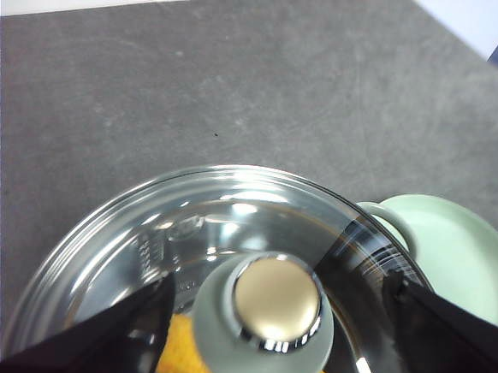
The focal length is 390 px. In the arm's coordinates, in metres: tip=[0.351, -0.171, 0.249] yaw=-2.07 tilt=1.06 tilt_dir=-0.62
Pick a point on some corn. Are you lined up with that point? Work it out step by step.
Corn: pixel (181, 367)
Going straight down, the gripper lands at: (260, 330)
Gap right in the picture ≈ -0.034 m
Gap up in the picture ≈ 0.011 m (as if seen from straight overhead; perspective puts the point's pixel below the landing spot)
Picture right, in the arm's axes = (cos(yaw), sin(yaw)) = (cos(-2.07), sin(-2.07)) = (-0.479, -0.878)
Picture up, in the arm's axes = (-sin(yaw), cos(yaw)) = (0.878, -0.479)
Move = gap right × picture right + gap up × picture up = -0.034 × (-0.479, -0.878) + 0.011 × (0.878, -0.479) = (0.026, 0.025) m
Goal = tip + move = (0.351, -0.171) + (0.026, 0.025) = (0.377, -0.146) m
Distance to move = √(0.026² + 0.025²) = 0.036 m
Lined up (within 0.02 m)? 0.036 ≥ 0.02, so no
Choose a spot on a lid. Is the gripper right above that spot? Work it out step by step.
Lid: pixel (242, 227)
Going straight down, the gripper lands at: (260, 330)
Gap right in the picture ≈ -0.003 m
Gap up in the picture ≈ 0.112 m
Picture right, in the arm's axes = (cos(yaw), sin(yaw)) = (cos(-2.07), sin(-2.07)) = (-0.479, -0.878)
Picture up, in the arm's axes = (-sin(yaw), cos(yaw)) = (0.878, -0.479)
Move = gap right × picture right + gap up × picture up = -0.003 × (-0.479, -0.878) + 0.112 × (0.878, -0.479) = (0.100, -0.051) m
Goal = tip + move = (0.351, -0.171) + (0.100, -0.051) = (0.451, -0.222) m
Distance to move = √(0.100² + (-0.051)²) = 0.112 m
Lined up (within 0.02 m)? 0.112 ≥ 0.02, so no
